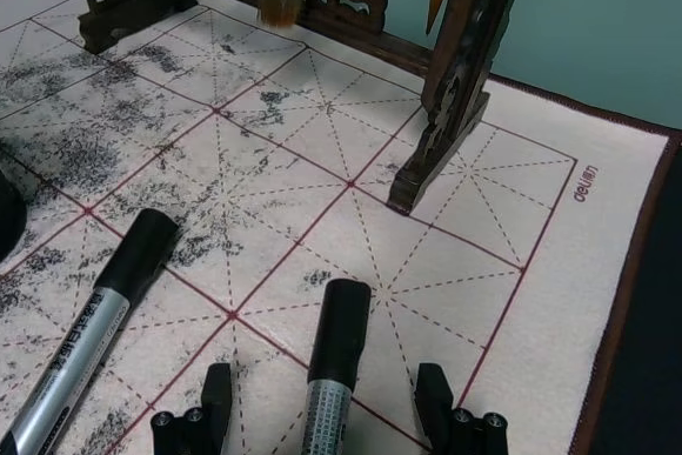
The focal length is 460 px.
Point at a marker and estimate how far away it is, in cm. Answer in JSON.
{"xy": [132, 269], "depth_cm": 20.2}
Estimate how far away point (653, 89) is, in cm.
28.1
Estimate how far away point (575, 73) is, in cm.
29.8
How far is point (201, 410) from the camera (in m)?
0.141
